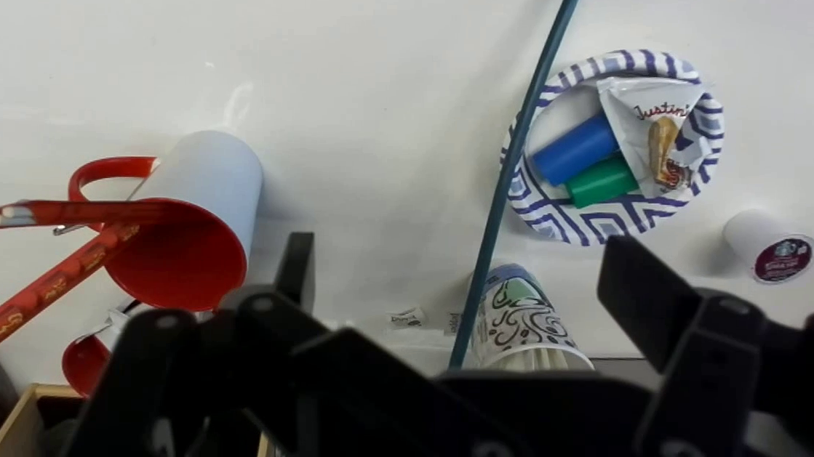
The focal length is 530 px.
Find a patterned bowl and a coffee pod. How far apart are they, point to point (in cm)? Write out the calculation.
Patterned bowl: at (585, 225), depth: about 41.1 cm
Coffee pod: at (770, 246), depth: about 39.8 cm
Offset in the image plane: about 13.3 cm
Depth offset = 41.1 - 39.8 = 1.3 cm
Total distance = sqrt(offset in the image plane^2 + depth offset^2) = sqrt(13.3^2 + 1.3^2) = 13.4 cm
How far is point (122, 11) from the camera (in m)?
0.360
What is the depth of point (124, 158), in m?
0.389
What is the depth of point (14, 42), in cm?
37.2
